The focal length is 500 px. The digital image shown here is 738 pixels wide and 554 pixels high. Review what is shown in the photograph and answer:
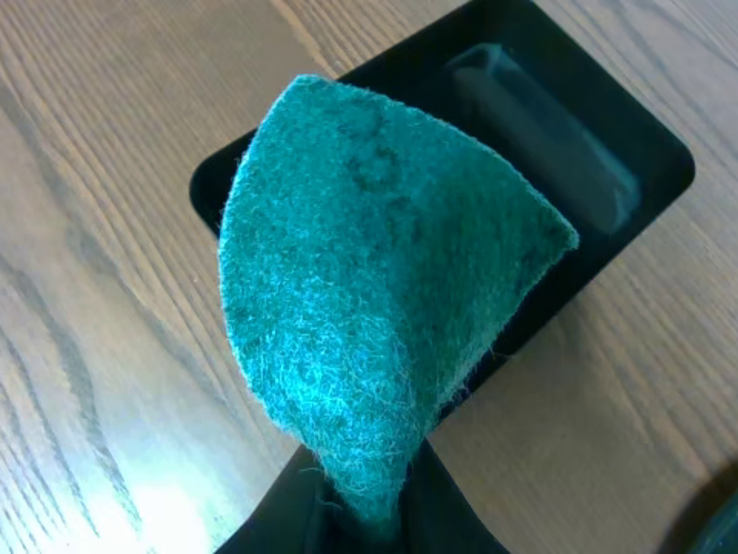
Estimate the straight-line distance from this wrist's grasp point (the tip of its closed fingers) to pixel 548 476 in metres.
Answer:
0.23

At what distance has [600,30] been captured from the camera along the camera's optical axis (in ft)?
1.30

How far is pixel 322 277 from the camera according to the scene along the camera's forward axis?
0.226ft

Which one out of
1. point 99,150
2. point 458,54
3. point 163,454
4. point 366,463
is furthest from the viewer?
point 458,54

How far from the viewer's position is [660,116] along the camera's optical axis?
37.6 cm

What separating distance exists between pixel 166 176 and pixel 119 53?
0.10 m

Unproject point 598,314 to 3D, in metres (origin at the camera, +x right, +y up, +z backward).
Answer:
(0.146, -0.024, -0.317)

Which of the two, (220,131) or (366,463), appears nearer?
(366,463)

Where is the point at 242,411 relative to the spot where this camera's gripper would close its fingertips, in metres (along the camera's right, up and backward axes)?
(-0.068, -0.039, -0.176)

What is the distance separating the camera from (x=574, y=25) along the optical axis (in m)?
0.40

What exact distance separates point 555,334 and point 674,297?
9.0 cm

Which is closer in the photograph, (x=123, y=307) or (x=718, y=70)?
(x=123, y=307)

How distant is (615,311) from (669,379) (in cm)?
5.1

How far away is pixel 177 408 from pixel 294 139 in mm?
233

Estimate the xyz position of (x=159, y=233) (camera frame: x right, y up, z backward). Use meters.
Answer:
(-0.126, 0.026, -0.297)

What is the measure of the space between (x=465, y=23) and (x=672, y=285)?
225mm

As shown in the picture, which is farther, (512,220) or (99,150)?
(99,150)

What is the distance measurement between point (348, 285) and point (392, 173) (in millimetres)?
18

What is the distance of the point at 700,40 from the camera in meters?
0.41

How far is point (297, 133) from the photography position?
74 mm

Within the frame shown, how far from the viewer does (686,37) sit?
40.7 centimetres

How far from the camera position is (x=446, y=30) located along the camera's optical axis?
336 millimetres

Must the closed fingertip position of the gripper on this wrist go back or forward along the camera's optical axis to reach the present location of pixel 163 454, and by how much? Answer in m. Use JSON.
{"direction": "forward", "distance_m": 0.164}

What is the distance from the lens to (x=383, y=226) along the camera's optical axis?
0.07 meters

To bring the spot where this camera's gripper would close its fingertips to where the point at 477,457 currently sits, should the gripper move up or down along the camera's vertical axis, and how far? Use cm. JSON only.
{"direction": "down", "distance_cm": 6.7}

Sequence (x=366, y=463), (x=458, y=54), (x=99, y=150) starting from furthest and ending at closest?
(x=458, y=54), (x=99, y=150), (x=366, y=463)

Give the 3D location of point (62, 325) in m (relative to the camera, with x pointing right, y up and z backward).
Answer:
(-0.170, -0.027, -0.274)
